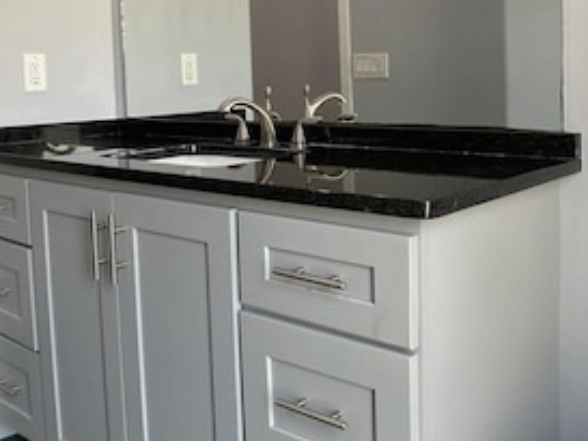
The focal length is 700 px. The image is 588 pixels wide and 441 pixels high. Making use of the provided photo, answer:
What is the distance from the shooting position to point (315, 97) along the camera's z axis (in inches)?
73.5

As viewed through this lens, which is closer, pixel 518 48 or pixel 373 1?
pixel 518 48

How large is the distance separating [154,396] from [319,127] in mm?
764

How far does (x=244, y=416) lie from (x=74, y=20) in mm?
1407

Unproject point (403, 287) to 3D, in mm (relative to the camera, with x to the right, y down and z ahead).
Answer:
(168, 97, 1080)

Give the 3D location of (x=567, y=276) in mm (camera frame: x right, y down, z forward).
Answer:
(564, 112, 1440)

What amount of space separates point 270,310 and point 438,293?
12.8 inches

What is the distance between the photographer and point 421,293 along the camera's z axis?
1084mm

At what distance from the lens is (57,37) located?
7.09 ft

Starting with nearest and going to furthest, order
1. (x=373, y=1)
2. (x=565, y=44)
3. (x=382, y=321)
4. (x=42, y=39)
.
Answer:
(x=382, y=321)
(x=565, y=44)
(x=373, y=1)
(x=42, y=39)

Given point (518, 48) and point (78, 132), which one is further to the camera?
point (78, 132)

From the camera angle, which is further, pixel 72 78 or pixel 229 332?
pixel 72 78

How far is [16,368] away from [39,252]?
0.38 m

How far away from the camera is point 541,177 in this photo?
49.7 inches

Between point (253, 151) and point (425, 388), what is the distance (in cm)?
96

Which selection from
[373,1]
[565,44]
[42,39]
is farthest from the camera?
[42,39]

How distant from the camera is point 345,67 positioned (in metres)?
1.79

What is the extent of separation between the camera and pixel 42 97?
2164 mm

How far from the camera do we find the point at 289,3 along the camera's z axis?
6.19 ft

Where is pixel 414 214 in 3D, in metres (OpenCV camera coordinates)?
(0.18, -0.01, 1.04)

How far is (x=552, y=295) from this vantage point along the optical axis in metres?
1.44

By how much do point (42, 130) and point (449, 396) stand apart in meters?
1.52

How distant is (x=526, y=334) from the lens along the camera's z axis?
4.48ft
